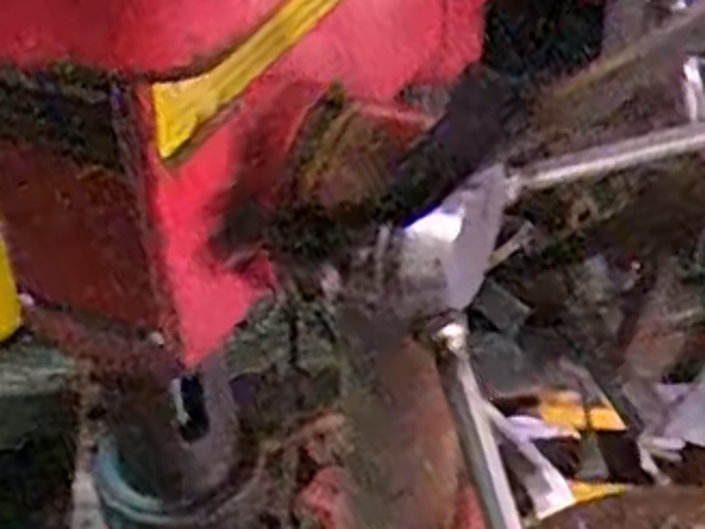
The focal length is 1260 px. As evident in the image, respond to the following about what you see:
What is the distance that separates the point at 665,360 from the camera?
0.983 metres

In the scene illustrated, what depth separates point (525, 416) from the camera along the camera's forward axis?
119.0 centimetres

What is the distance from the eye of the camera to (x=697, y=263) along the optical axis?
945 mm

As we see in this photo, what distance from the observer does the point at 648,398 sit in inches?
39.40

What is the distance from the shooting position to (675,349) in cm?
97.6

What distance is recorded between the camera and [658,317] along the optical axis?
0.963 meters

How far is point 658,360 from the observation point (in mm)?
984

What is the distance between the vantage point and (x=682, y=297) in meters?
0.955

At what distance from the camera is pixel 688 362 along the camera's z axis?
0.983 meters
